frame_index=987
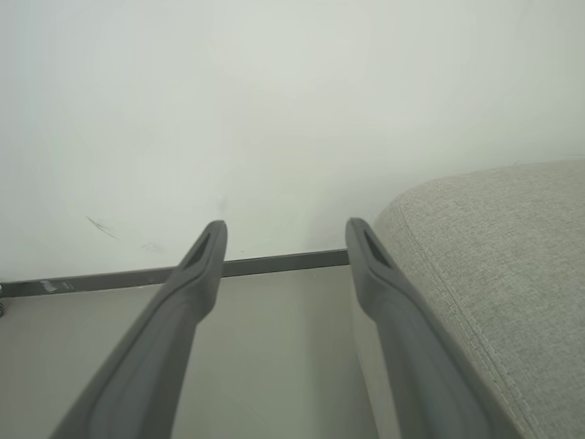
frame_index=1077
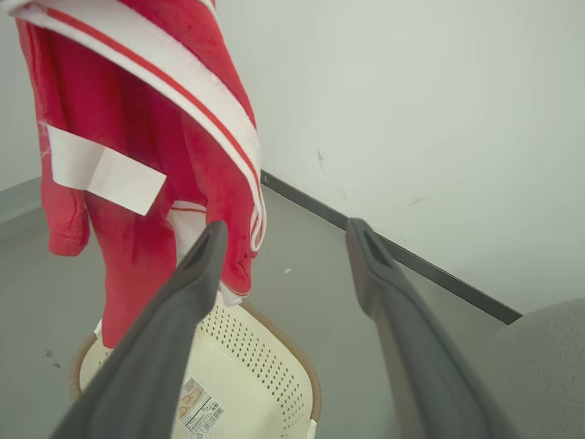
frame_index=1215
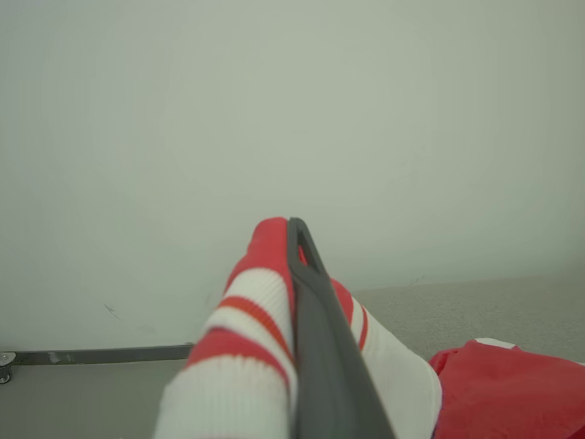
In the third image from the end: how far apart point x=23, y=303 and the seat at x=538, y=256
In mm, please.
917 mm

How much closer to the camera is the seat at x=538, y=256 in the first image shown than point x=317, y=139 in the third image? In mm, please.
436 mm

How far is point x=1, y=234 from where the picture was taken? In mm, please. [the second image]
612 mm

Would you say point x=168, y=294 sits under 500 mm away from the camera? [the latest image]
no

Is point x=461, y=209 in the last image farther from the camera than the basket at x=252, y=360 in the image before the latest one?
yes

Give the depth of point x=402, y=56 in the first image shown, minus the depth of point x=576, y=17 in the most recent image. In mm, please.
-148 mm

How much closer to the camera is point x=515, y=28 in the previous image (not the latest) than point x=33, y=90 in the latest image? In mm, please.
93 mm

